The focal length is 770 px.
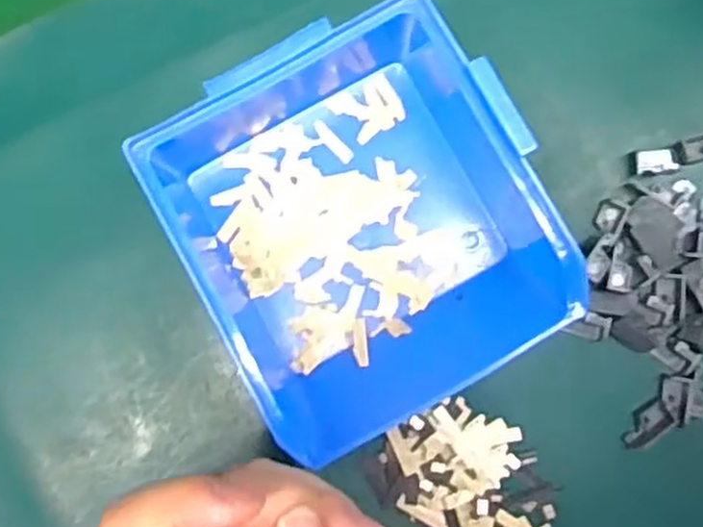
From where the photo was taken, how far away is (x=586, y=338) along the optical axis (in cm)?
32.2

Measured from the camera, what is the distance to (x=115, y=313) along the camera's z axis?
0.330m

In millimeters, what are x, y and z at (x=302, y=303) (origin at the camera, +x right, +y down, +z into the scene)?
(-20, 16, 324)

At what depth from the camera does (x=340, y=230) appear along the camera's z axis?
0.325m

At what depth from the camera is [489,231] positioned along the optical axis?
32.4 cm

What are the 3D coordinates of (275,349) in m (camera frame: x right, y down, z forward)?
(-0.031, 0.035, 0.322)

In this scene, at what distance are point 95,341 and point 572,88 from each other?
0.232 m

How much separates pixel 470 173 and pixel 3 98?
200mm

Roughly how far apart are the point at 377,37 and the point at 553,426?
0.180 m

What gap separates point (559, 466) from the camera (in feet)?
1.060

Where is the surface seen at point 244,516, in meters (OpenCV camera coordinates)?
(-0.027, 0.063, 0.196)

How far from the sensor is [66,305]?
33.0cm

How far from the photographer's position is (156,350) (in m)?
0.330

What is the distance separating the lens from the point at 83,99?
33.0 cm

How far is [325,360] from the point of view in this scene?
1.049ft

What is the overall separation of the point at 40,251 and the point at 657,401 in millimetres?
267

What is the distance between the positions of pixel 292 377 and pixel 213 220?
7.4 cm

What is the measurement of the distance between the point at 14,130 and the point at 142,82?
5.7 centimetres
